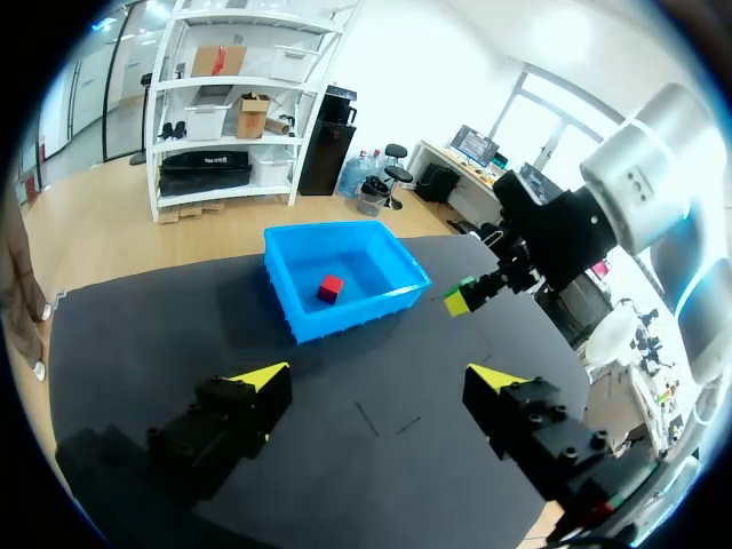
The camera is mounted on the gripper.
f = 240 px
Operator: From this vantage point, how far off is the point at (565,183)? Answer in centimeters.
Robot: 225.9
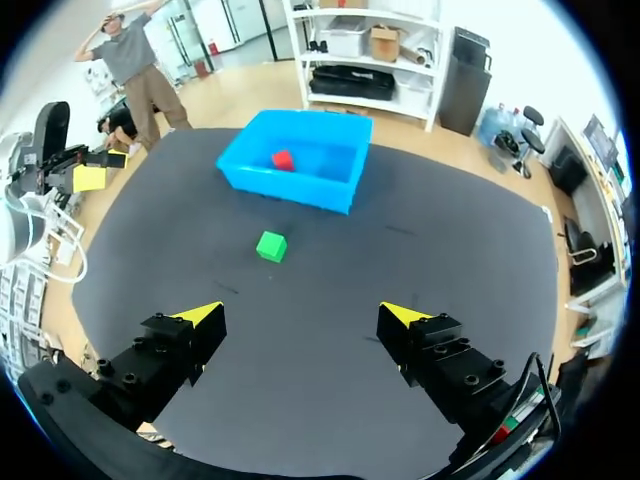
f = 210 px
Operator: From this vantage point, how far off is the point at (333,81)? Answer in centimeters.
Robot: 141.0
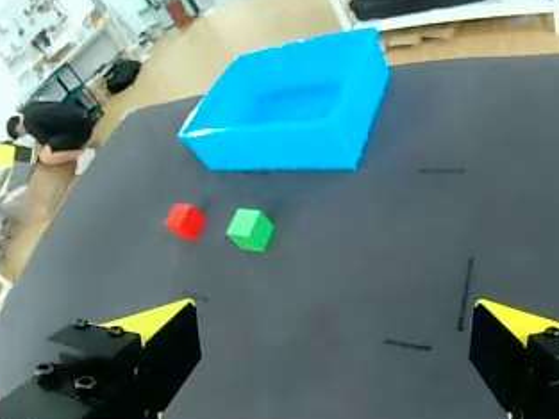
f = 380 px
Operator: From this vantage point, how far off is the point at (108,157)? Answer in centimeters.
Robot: 74.8
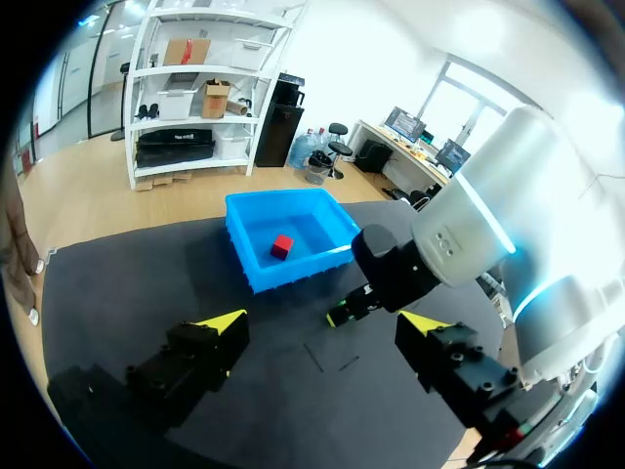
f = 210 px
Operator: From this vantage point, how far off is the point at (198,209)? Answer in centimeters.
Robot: 127.8
